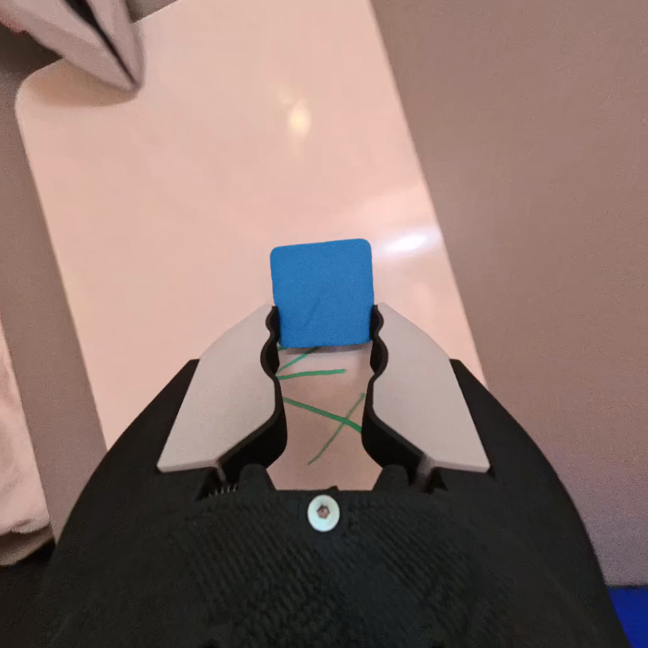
the spot at pixel (x=388, y=450) distance from lens (inches) = 2.8
the spot at pixel (x=646, y=581) distance from lens (inches) = 5.2
the spot at pixel (x=177, y=220) distance from lens (inches) = 6.5
the spot at pixel (x=309, y=240) distance from lens (inches) = 6.1
